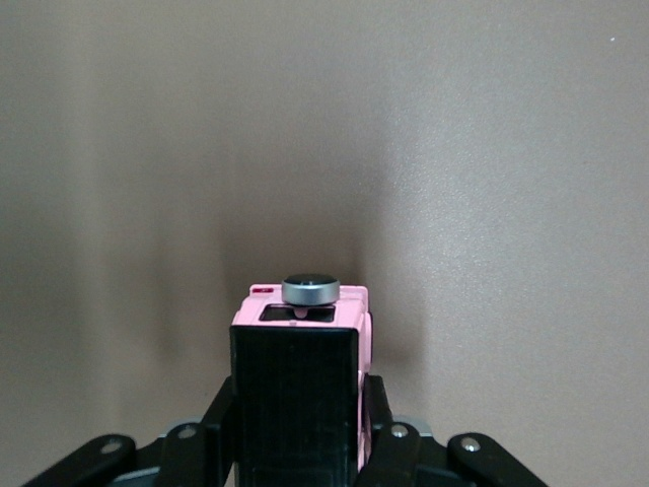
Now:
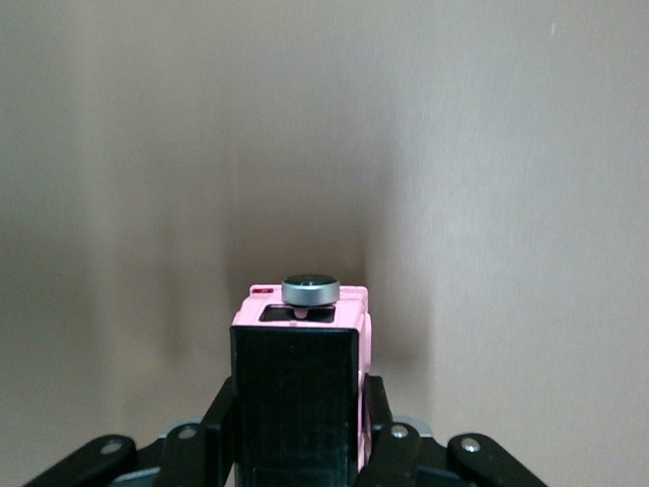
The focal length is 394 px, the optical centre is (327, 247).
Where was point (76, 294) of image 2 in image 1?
[129, 319]
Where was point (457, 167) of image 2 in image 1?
[517, 193]
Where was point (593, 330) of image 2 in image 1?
out of view
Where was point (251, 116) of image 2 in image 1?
[310, 141]
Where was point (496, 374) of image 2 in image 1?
[553, 397]
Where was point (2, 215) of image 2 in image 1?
[56, 240]
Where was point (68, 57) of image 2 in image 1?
[125, 83]
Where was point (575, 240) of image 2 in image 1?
[634, 265]
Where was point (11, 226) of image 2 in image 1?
[64, 251]
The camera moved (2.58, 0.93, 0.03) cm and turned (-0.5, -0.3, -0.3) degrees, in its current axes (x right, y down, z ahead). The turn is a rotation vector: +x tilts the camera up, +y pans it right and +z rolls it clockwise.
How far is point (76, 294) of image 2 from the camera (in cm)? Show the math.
Match in image 1: (129, 319)
Lens distortion: small
Without the rotation = (129, 319) rotated by (0.5, 0.3, 0.3) degrees = (132, 314)
Disparity in x = 132 - 76 = 56 px
Pixels from centre = 132 - 327 = -195 px
Depth = (focal length · move right - pixels from centre · move ahead) / disparity = (394 · 2.58 - (-195) · 0.03) / 56 = (1016.52 - (-5.85)) / 56 = 1022.37 / 56 = 18.3 cm
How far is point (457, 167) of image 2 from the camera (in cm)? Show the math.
Match in image 1: (517, 193)
Lens distortion: small
Without the rotation = (517, 193) rotated by (0.5, 0.3, 0.3) degrees = (520, 190)
Disparity in x = 520 - 457 = 63 px
Pixels from centre = 520 - 327 = 193 px
Depth = (focal length · move right - pixels from centre · move ahead) / disparity = (394 · 2.58 - 193 · 0.03) / 63 = (1016.52 - 5.79) / 63 = 1010.73 / 63 = 16.0 cm
